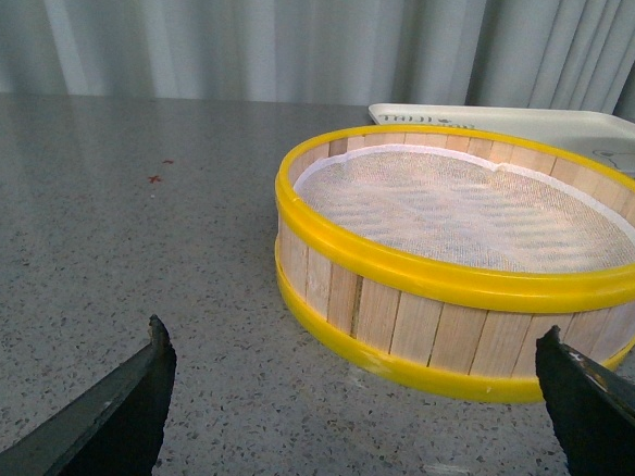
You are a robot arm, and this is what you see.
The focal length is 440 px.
the yellow-rimmed wooden steamer basket at (441, 327) approach depth from the gripper tips = 6 centimeters
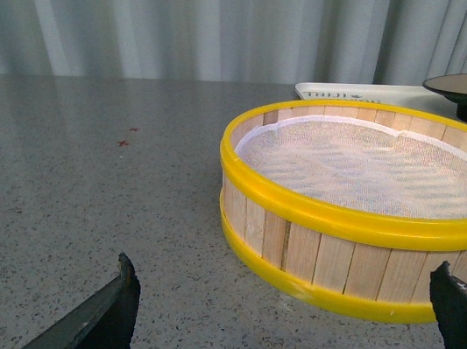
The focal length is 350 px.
the yellow-rimmed wooden steamer basket at (352, 262) approach depth from the gripper tips = 7 centimeters
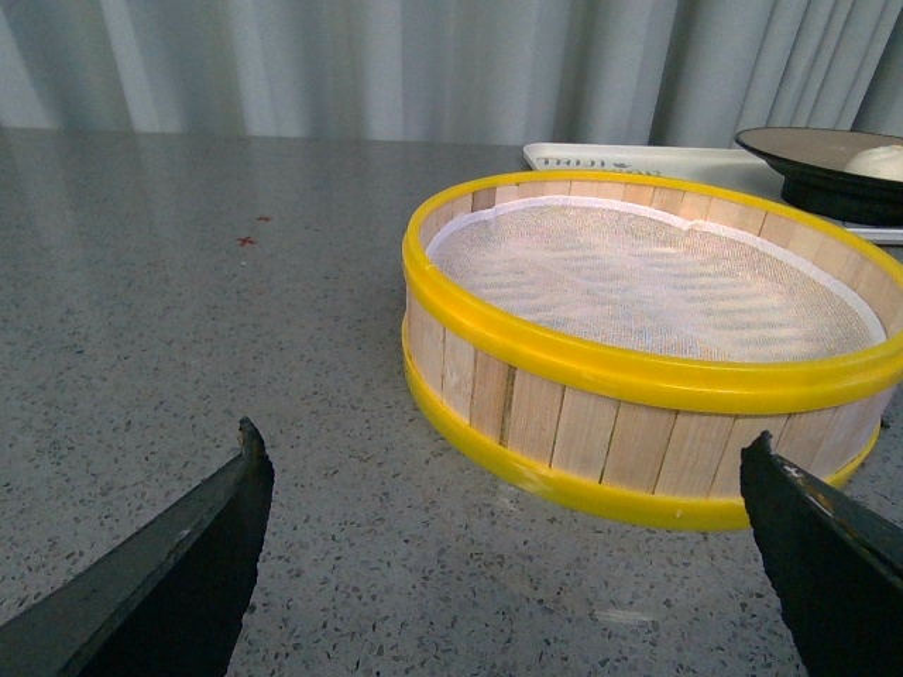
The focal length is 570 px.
the yellow-rimmed wooden steamer basket at (613, 430) approach depth from the gripper tips = 7 centimeters
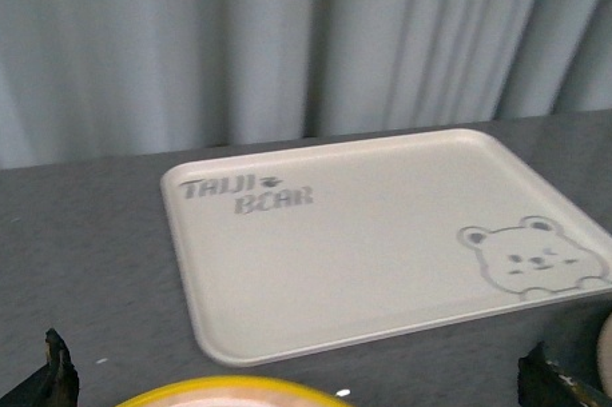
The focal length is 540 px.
the tray at (326, 247) approach depth from the gripper tips = 35 centimeters
